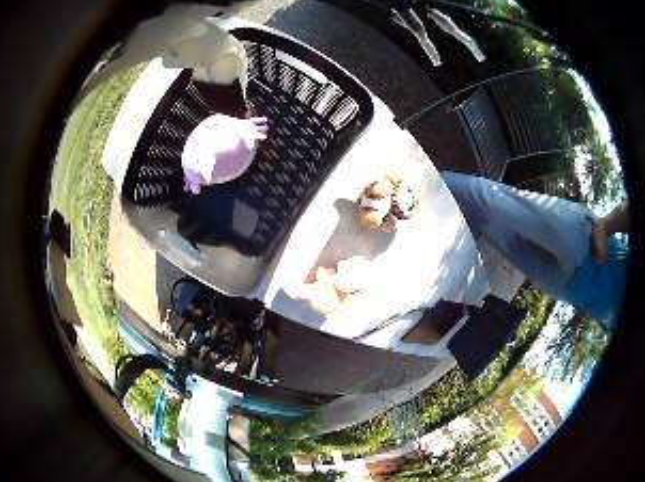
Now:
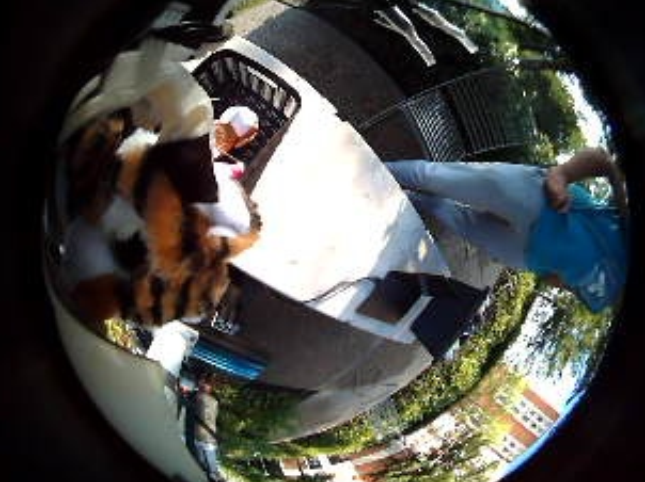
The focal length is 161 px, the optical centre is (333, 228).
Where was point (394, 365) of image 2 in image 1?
[418, 370]
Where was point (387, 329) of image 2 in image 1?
[425, 349]
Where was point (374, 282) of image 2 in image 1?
[423, 312]
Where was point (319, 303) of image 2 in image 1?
[366, 338]
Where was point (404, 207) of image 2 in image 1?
[462, 231]
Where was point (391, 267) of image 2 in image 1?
[442, 296]
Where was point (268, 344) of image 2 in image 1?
[297, 356]
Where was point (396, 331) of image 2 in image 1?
[432, 349]
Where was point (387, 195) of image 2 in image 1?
[447, 217]
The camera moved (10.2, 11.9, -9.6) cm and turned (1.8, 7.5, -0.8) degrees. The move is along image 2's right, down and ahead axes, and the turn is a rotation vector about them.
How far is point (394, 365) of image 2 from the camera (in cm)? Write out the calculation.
In image 1: (418, 370)
Lens distortion: too large to triangulate
Estimated depth ≈ 194.8 cm
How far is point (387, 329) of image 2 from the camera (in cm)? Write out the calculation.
In image 1: (425, 349)
Lens distortion: too large to triangulate
Estimated depth ≈ 81.8 cm
